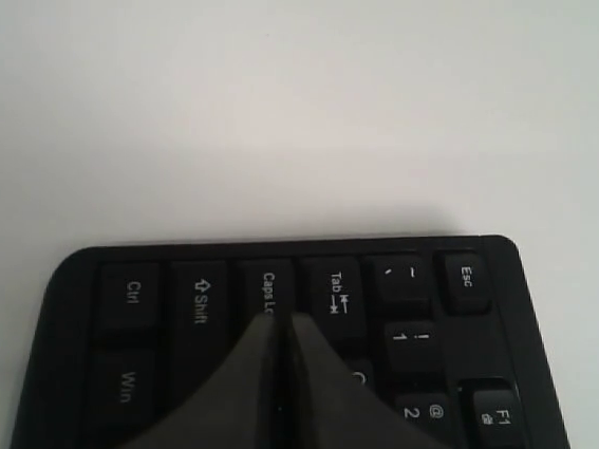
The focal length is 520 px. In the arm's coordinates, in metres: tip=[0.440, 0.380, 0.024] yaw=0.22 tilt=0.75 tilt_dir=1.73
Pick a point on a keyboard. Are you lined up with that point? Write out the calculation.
Keyboard: pixel (149, 306)
Spot straight below the gripper: (270, 392)
Offset right in the picture ≈ -0.034 m
Offset up in the picture ≈ 0.020 m
Picture right, in the arm's axes = (cos(yaw), sin(yaw)) = (cos(0.22), sin(0.22)) = (0.976, 0.218)
Picture up, in the arm's axes = (-sin(yaw), cos(yaw)) = (-0.218, 0.976)
Move = offset right × picture right + offset up × picture up = -0.034 × (0.976, 0.218) + 0.020 × (-0.218, 0.976) = (-0.038, 0.012) m
New position = tip + move = (0.440, 0.380) + (-0.038, 0.012) = (0.402, 0.392) m
Length of the move = √((-0.038)² + 0.012²) = 0.040 m
Lined up (within 0.02 m)? 0.040 ≥ 0.02, so no
